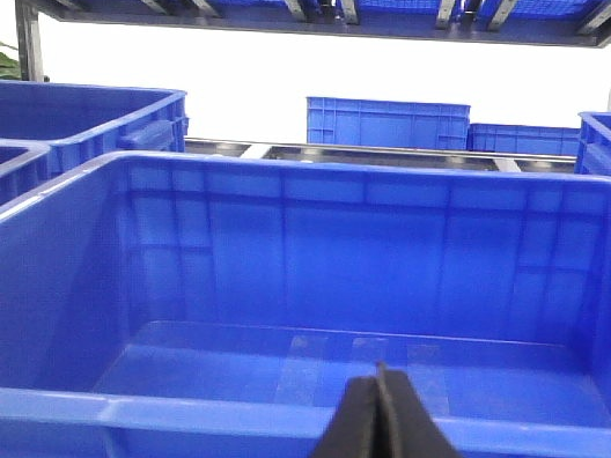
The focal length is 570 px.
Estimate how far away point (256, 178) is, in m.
0.47
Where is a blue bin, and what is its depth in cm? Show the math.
Position in the image: (338, 120)
Edge pixels: (308, 119), (467, 128)
Span in pixels = √((467 - 308)² + (128 - 119)²) = 159 px
Actual span ≈ 41.4 cm
Distance = focal length × actual span / span in pixels = 570 × 41.4 / 159 = 148.4 cm
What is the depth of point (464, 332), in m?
0.52
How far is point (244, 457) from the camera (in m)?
0.19
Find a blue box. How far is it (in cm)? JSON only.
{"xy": [44, 112], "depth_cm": 79.4}
